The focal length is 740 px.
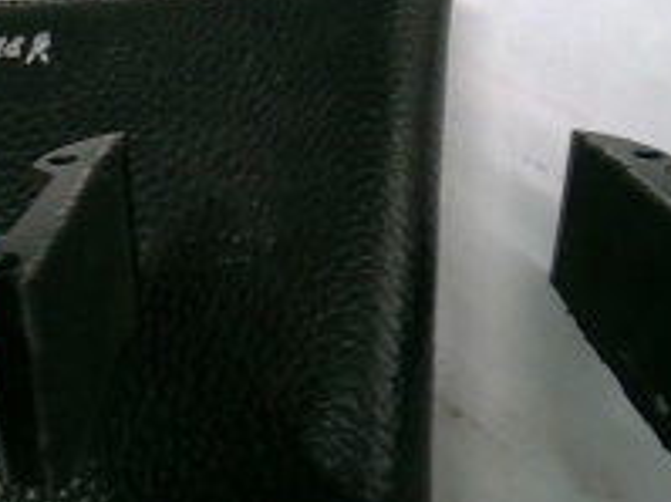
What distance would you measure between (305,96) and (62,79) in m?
0.044

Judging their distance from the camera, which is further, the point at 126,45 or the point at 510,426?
the point at 126,45

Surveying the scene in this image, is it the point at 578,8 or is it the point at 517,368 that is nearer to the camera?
the point at 517,368

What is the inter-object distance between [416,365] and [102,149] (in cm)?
4.6

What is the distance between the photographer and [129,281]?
95 millimetres

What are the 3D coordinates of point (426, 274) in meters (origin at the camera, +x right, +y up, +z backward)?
(0.012, -0.003, -0.098)

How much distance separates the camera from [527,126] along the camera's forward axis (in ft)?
0.390

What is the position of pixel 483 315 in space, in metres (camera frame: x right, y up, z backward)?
(0.021, -0.009, -0.107)

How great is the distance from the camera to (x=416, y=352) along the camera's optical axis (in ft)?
0.303

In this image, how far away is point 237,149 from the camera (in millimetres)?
107

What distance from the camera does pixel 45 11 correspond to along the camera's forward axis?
0.129 meters

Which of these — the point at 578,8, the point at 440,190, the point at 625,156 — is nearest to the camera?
the point at 625,156

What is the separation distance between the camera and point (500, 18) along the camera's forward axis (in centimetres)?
12.9

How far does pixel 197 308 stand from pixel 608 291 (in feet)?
0.167

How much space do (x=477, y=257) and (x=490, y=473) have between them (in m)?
0.031

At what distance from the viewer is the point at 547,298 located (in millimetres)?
107

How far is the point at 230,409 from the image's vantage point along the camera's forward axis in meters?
0.090

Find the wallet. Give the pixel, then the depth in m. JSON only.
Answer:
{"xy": [251, 210], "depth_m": 0.102}
